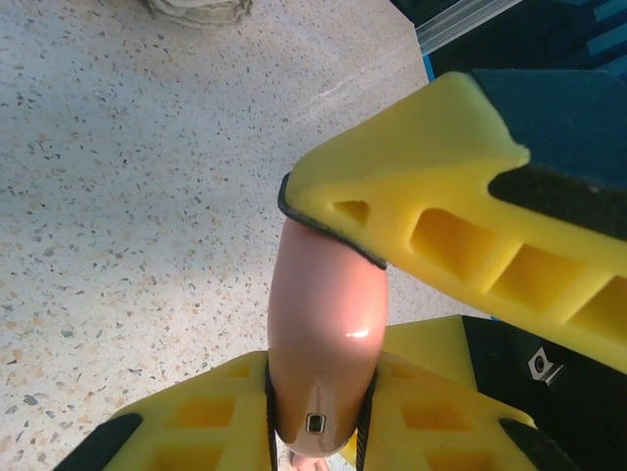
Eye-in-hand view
measured depth of the salmon-pink case seen at (323, 324) (centimeters) = 6.2
pixel (315, 389) depth from viewpoint (centimeters) = 6.7
estimated depth of pixel (38, 424) (centimeters) = 14.4
